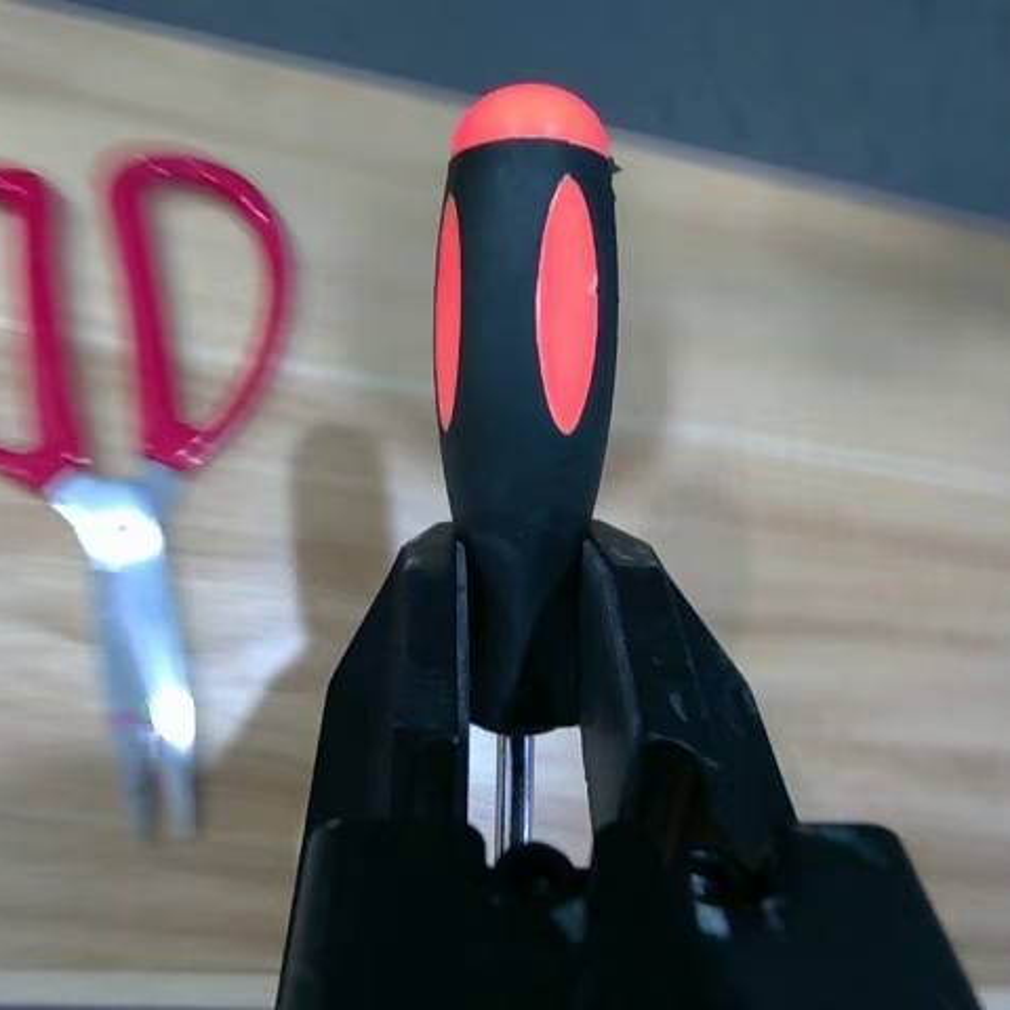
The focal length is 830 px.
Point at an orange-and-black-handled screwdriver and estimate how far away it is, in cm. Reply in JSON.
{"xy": [529, 283], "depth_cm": 11.2}
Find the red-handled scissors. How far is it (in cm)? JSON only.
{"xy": [116, 516], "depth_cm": 19.0}
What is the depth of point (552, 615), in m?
0.115
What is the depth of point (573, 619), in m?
0.116
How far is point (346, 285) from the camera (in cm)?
22.4
